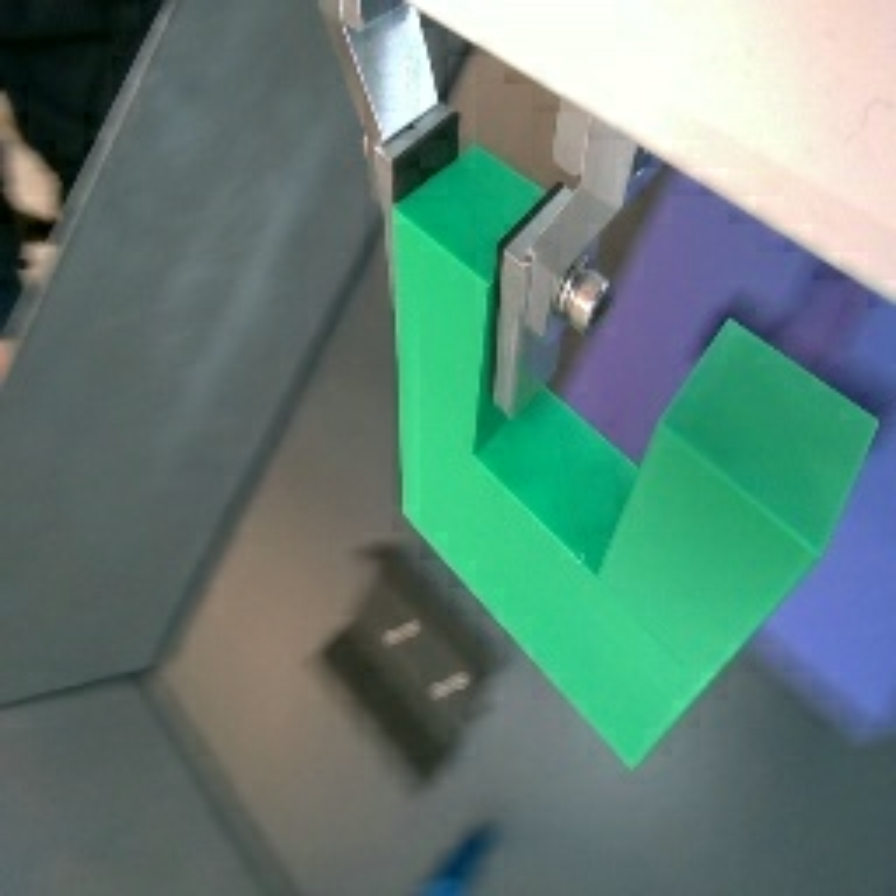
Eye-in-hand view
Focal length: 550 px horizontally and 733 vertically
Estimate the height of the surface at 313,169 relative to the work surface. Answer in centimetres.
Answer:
Its height is 4.9 centimeters.
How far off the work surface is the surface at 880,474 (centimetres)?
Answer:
Its height is 5.4 centimeters.
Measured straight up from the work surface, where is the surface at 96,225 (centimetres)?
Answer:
Its height is 13.4 centimeters.
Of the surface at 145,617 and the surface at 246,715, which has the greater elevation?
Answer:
It's the surface at 145,617.
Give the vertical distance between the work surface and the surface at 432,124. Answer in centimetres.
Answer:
Its height is 31.8 centimeters.
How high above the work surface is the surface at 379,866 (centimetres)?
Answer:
Its height is 0.0 centimeters.
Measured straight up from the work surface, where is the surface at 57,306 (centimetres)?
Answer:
It's 13.5 centimeters up.
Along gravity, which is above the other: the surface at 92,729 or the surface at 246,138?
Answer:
The surface at 246,138 is higher.
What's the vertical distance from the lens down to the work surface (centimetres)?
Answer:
It's 43.0 centimeters up.
